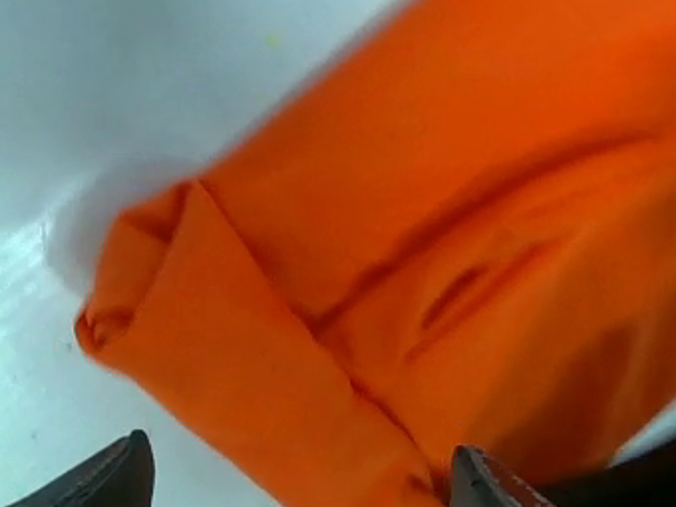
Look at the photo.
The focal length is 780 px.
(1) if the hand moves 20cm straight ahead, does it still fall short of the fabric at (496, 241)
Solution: no
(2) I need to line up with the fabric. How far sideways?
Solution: right: 5.8cm
